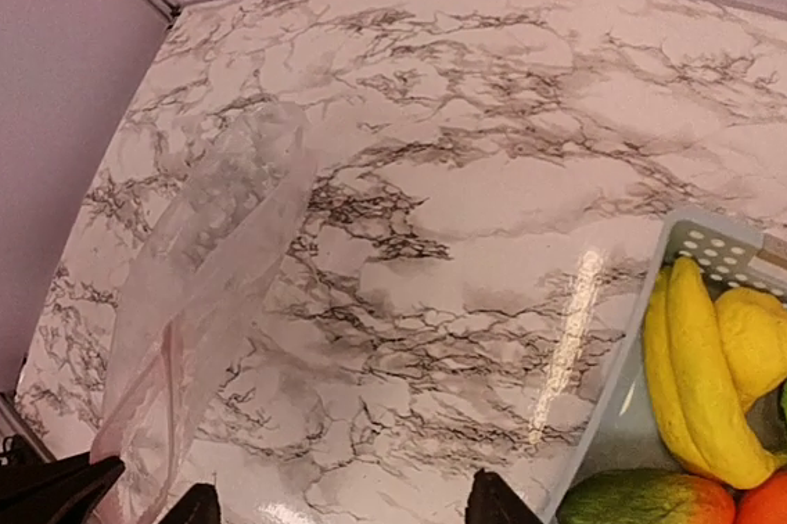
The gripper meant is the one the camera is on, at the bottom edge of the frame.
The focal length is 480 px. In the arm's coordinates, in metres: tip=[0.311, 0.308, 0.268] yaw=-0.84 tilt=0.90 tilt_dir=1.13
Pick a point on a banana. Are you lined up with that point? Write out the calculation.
Banana: pixel (730, 451)
Where the gripper would land if lowered straight down: (495, 447)
Gap right in the picture ~ 0.150 m
Gap up in the picture ~ -0.019 m
Picture right, in the arm's axes = (cos(yaw), sin(yaw)) = (cos(-0.84), sin(-0.84)) = (0.667, -0.745)
Picture up, in the arm's axes = (-sin(yaw), cos(yaw)) = (0.745, 0.667)
Move = gap right * picture right + gap up * picture up = 0.150 * (0.667, -0.745) + (-0.019) * (0.745, 0.667) = (0.086, -0.124) m
Target = tip + move = (0.311, 0.308) + (0.086, -0.124) = (0.397, 0.184) m
Length of the move = sqrt(0.086**2 + (-0.124)**2) = 0.151 m
Lined up (within 0.02 m)? 0.151 >= 0.02, so no
